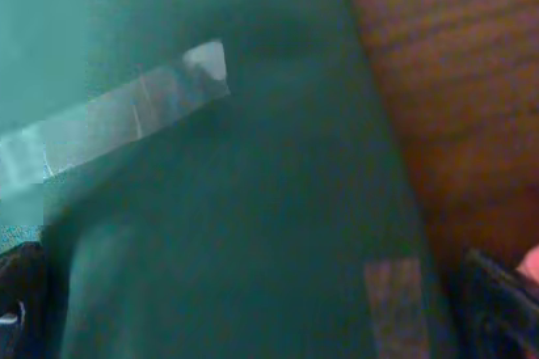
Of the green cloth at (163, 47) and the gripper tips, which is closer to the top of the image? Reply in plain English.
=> The green cloth at (163, 47) is closer to the top edge than the gripper tips.
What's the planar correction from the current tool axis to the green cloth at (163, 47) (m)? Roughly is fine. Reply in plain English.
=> The sideways and vertical offset from the gripper's axis to the green cloth at (163, 47) is 0.02 m left and 0.05 m up.
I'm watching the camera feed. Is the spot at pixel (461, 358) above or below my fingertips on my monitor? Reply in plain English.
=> In the image, the spot at pixel (461, 358) is below the fingertips.
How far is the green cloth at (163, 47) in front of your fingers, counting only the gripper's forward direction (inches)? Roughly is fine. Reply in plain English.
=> The forward distance from the fingertips along the approach axis to the green cloth at (163, 47) is 1 in.
